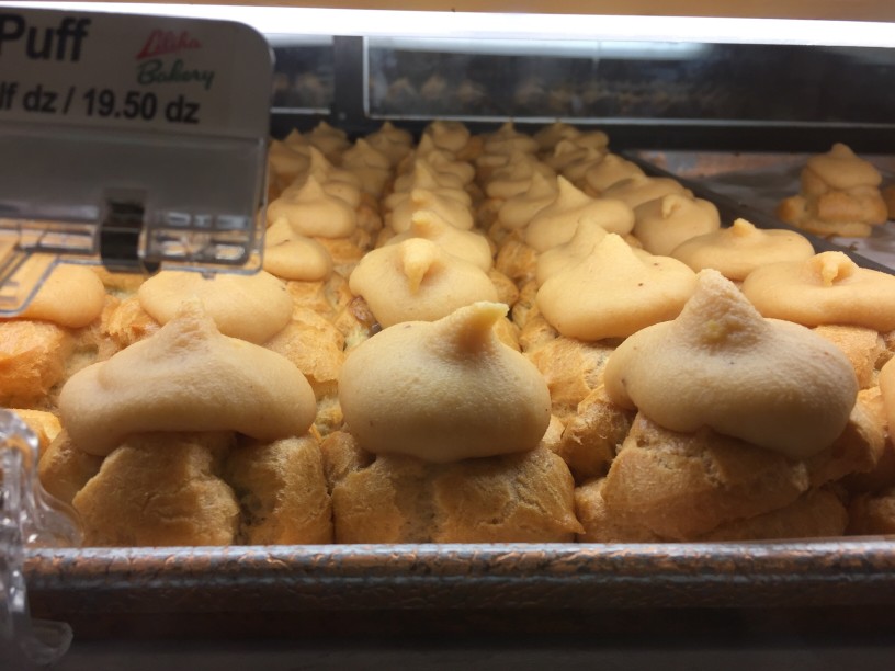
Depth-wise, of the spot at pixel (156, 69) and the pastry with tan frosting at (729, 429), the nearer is the spot at pixel (156, 69).
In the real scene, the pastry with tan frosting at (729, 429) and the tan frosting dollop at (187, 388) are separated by 12.7 centimeters, point to point.
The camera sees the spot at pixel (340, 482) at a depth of 32.1 centimeters.
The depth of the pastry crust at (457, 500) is 31.0 centimeters.
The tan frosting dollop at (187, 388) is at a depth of 29.6 centimeters.
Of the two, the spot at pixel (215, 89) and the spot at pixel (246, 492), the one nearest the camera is the spot at pixel (215, 89).
